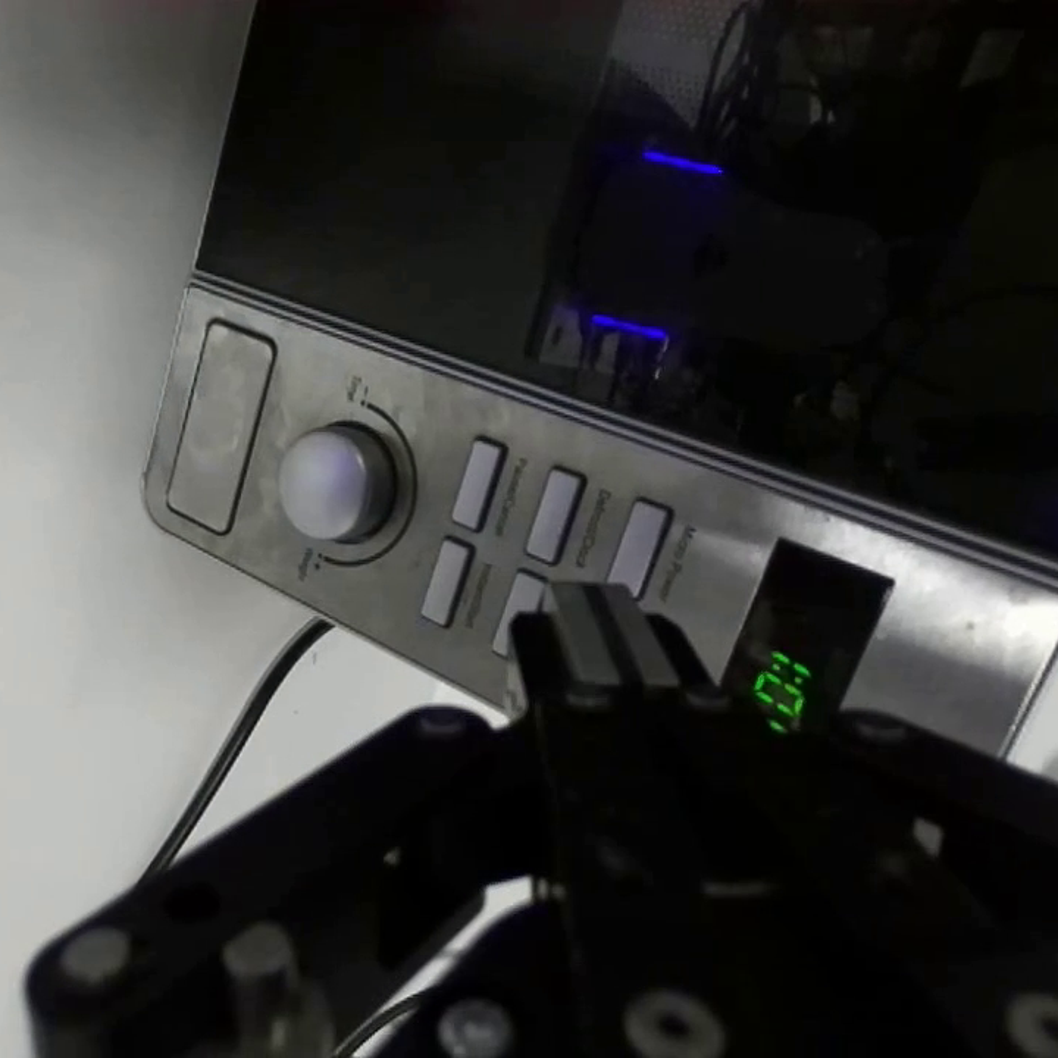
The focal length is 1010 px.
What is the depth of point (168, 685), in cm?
38.5
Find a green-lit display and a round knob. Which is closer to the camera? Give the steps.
Green-lit display: at (807, 616), depth ≈ 21.3 cm
Round knob: at (338, 485), depth ≈ 26.0 cm
Compare the depths: 21.3 < 26.0
Answer: green-lit display
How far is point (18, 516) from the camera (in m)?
0.295
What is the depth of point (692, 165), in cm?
21.9
